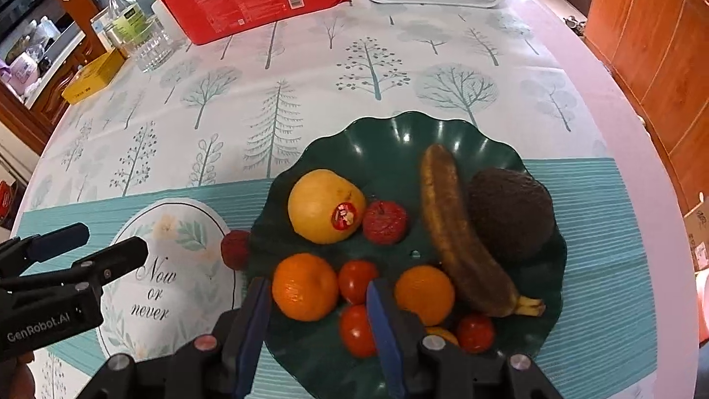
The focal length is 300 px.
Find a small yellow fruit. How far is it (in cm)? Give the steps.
Pixel: (326, 207)
Edges: (292, 189), (357, 228)
Span in the image = √((357 − 292)² + (228 − 189)²) = 76 px
True span ≈ 5.4 cm
Distance = focal length × true span / span in the image = 300 × 5.4 / 76 = 21.3 cm
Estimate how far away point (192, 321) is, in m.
0.236
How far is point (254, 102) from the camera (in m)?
0.347
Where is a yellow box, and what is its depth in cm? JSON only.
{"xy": [95, 77], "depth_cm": 50.4}
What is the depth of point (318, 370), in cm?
17.8
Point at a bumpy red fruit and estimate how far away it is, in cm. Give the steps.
Pixel: (383, 218)
Edges: (362, 222), (406, 222)
Span in the image = 406 − 362 = 44 px
True span ≈ 3.1 cm
Distance = focal length × true span / span in the image = 300 × 3.1 / 44 = 21.1 cm
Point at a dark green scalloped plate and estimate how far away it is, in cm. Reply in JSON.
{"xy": [378, 154], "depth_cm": 25.5}
